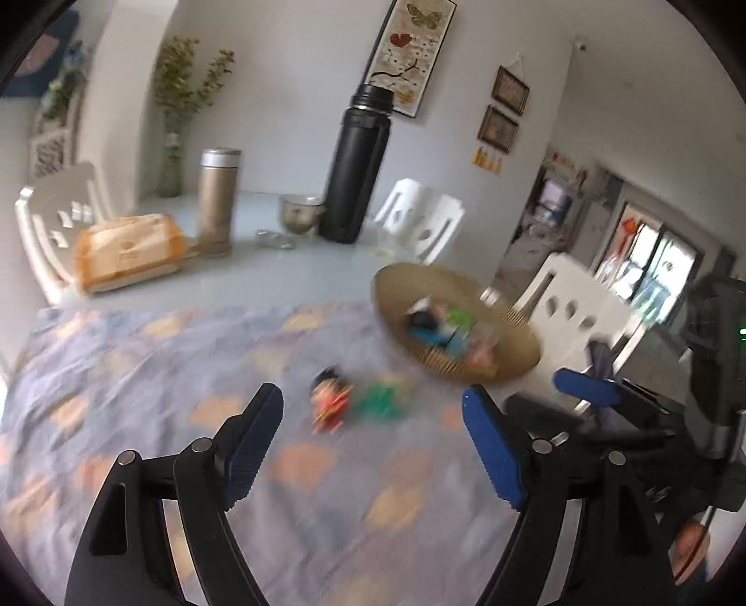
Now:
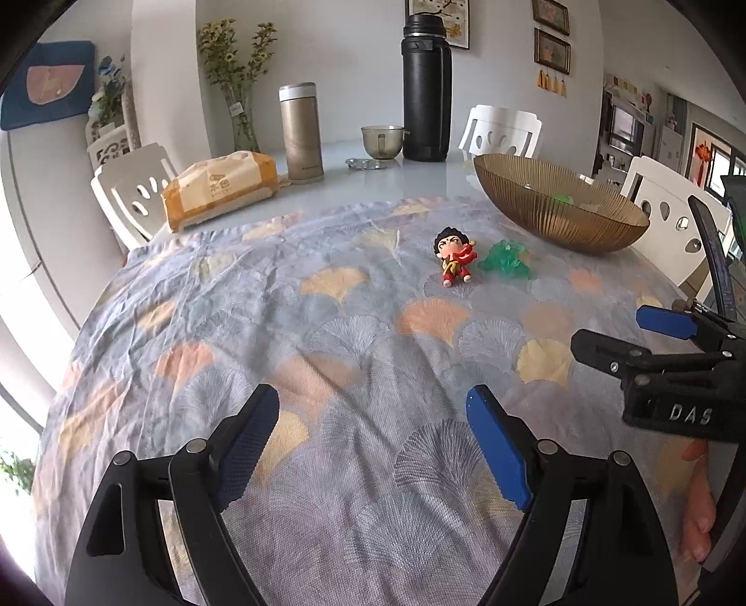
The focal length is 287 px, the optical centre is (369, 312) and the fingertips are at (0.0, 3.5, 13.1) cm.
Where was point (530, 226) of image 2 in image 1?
[415, 354]
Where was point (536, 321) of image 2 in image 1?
[396, 469]
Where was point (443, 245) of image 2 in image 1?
[316, 394]
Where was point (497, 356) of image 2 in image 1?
[351, 506]
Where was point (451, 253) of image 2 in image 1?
[323, 403]
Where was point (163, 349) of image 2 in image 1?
[78, 459]
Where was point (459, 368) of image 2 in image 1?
[317, 516]
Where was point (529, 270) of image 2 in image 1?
[402, 411]
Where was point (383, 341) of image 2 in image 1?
[257, 486]
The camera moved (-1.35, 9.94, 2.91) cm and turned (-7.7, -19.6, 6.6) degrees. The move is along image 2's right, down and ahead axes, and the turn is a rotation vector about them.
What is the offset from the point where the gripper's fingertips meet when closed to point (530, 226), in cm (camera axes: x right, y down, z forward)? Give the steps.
Match in image 1: (415, 354)
Lens distortion: too large to triangulate
Depth ≈ 27.9 cm
Right of the camera ≈ 18.2 cm
Down from the camera ≈ -9.7 cm
From the fingertips = (right, down, depth) - fingertips = (18.2, -9.7, 27.9) - (0.0, 3.5, 13.1) = (18.2, -13.2, 14.8) cm
Between the fingers? no
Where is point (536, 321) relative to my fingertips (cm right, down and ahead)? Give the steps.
Match in image 1: (396, 469)
Lens distortion: too large to triangulate
Depth ≈ 19.9 cm
Right of the camera ≈ 13.1 cm
Down from the camera ≈ 0.8 cm
From the fingertips = (right, down, depth) - fingertips = (13.1, 0.8, 19.9) - (0.0, 3.5, 13.1) = (13.1, -2.7, 6.8) cm
Between the fingers? no
